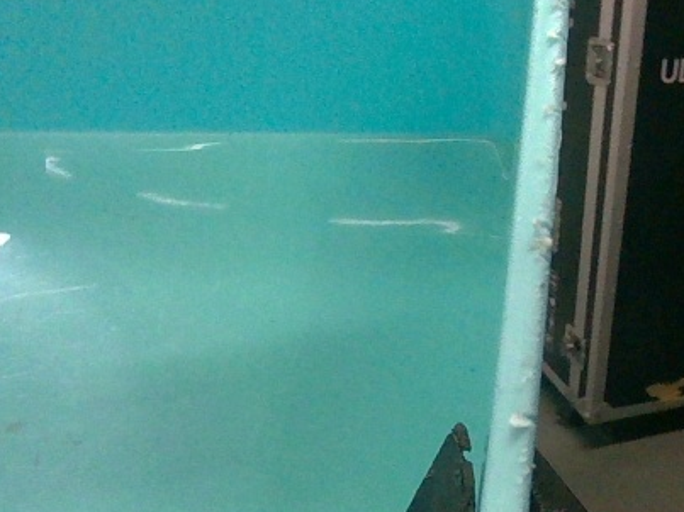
[request] What's the depth of the spot at pixel (245,470) in this frame (cm)?
[reply] 16.6 cm
[request] How far away does the spot at pixel (90,156) sit from the point where this was shot (cm)?
[reply] 20.8 cm
[request] Determine the distance from the spot at pixel (129,104) to the spot at pixel (330,124). Measure in cm.
[reply] 5.7 cm
[request] what is distance of the spot at pixel (423,121) to the camera
Measure in cm.
[reply] 18.8 cm
[request] I'd like the distance from the camera to the spot at pixel (129,104). Measure in cm.
[reply] 20.4 cm
[request] Distance of the spot at pixel (330,124) from the lens (cm)?
[reply] 19.5 cm
[request] What's the distance from my viewpoint to the spot at pixel (128,116) (cm)?
[reply] 20.6 cm
[request] What depth would a depth sensor at the camera report for the spot at pixel (282,124) (cm)?
[reply] 19.8 cm
